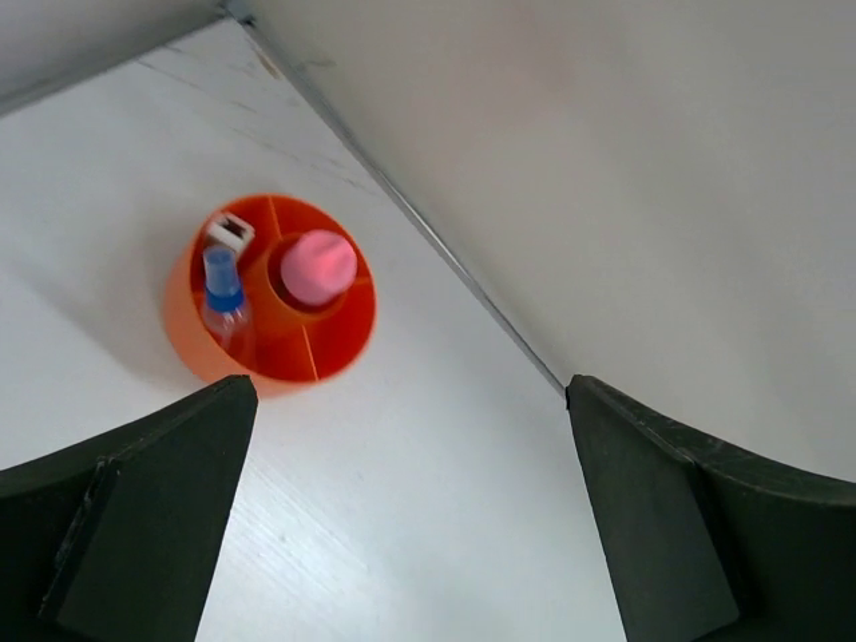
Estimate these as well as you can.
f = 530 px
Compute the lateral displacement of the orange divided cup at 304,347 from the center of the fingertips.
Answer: Close to 8.7 cm left.
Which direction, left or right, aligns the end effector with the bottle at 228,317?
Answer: Should be left.
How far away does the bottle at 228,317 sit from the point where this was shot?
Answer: About 33.4 cm.
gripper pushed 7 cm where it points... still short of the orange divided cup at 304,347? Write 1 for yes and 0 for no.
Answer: 1
